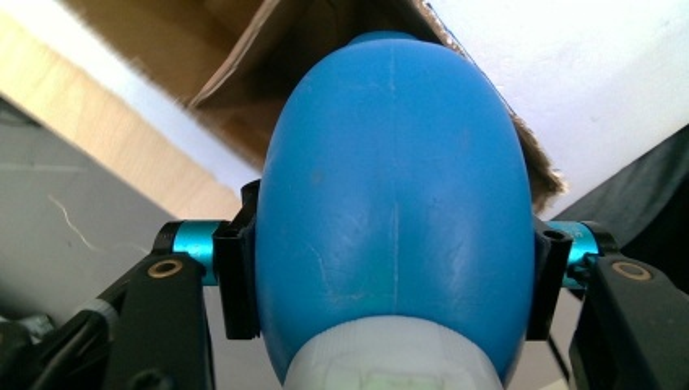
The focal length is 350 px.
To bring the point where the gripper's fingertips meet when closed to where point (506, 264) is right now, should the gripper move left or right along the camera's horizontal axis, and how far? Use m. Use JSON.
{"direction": "right", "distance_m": 0.023}

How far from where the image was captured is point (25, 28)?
1.021 feet

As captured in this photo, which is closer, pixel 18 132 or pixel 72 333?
pixel 72 333

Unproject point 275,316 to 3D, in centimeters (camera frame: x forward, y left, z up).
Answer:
(7.2, 1.4, -2.5)

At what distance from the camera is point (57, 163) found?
1.173 m

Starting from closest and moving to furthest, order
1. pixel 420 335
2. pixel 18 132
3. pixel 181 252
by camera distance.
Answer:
pixel 420 335
pixel 181 252
pixel 18 132

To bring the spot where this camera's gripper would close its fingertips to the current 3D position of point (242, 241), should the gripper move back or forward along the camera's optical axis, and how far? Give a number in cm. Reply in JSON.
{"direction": "back", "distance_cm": 3.1}

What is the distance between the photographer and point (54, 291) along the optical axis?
1.441 meters

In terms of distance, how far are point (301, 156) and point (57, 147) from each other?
1427 millimetres

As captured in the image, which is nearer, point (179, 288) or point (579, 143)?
point (179, 288)

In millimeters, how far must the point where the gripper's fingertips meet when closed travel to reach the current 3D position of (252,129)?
99

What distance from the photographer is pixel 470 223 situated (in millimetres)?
68

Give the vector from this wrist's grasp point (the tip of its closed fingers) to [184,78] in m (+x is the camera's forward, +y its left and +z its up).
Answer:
(0.054, 0.086, 0.063)

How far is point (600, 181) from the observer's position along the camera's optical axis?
0.333 m

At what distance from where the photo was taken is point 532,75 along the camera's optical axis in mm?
293

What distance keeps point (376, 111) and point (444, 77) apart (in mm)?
19

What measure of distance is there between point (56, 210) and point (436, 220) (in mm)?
1590

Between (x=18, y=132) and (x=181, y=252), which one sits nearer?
(x=181, y=252)

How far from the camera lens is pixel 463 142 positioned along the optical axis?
0.239 ft

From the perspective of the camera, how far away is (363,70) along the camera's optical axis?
80 millimetres

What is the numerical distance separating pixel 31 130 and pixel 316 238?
1.468 meters

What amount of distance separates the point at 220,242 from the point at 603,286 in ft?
0.265

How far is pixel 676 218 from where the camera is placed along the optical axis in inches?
14.45

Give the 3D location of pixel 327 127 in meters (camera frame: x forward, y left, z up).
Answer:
(0.075, 0.004, 0.014)

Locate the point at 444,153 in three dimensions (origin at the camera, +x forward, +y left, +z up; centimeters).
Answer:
(7.1, -2.0, 0.8)

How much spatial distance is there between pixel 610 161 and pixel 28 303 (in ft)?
6.611

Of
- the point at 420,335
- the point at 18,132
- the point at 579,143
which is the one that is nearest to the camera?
the point at 420,335
